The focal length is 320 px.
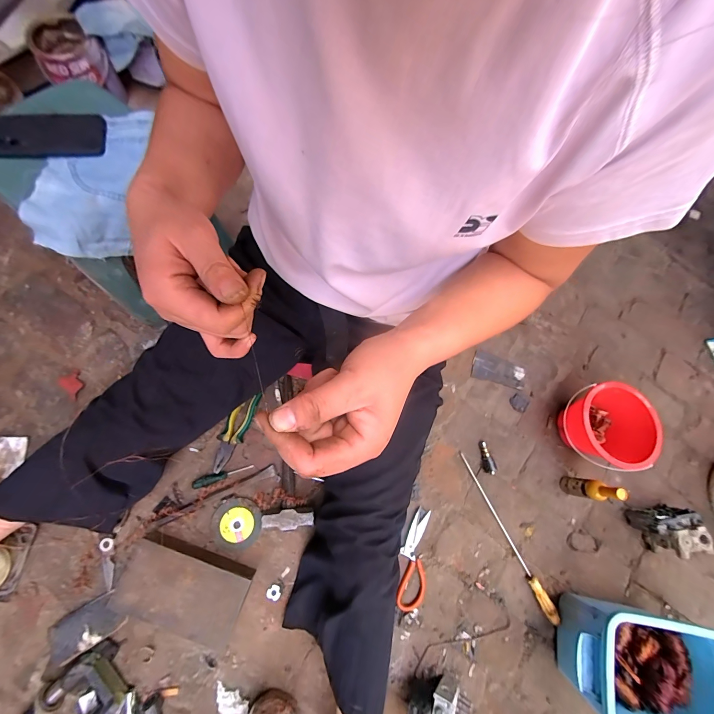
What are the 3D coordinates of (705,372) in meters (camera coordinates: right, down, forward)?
(1.010, 0.044, 0.931)

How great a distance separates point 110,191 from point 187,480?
1.808ft

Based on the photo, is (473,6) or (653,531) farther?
(653,531)

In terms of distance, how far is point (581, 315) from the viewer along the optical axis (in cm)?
94.9

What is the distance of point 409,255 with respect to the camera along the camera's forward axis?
28.4cm

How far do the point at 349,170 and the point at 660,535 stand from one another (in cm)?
102.8

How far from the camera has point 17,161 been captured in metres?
0.484

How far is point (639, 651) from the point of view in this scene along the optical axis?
63.4cm

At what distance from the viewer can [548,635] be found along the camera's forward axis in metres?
0.689

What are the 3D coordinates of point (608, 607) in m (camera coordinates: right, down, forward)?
(0.481, 0.479, 0.615)

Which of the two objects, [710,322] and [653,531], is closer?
[653,531]

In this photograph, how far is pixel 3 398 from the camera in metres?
0.678

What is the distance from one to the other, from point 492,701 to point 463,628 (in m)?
0.128

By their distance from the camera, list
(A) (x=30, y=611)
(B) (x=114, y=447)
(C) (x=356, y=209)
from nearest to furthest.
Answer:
(C) (x=356, y=209), (B) (x=114, y=447), (A) (x=30, y=611)

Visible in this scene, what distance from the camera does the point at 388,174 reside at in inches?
8.68

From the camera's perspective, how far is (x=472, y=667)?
64.9 centimetres

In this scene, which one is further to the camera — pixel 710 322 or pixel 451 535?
pixel 710 322

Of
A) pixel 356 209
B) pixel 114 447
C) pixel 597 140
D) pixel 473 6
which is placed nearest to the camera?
pixel 473 6

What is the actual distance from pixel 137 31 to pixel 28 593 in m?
1.264

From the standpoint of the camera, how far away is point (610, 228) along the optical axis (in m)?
0.247

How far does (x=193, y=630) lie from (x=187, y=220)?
2.270 feet

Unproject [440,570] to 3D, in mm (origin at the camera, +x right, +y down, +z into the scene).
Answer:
(183, 467, 704)

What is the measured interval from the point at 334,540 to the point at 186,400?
328mm
